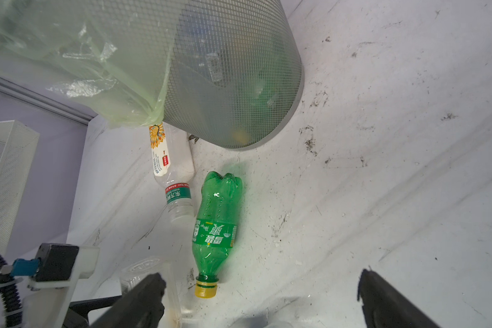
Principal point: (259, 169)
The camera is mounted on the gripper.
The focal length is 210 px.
<question>Give me the signed offset of the green bottle from the camera along each of the axes x right, y down, z forward, in cm.</question>
<answer>(-5.8, 6.9, 29.2)</answer>
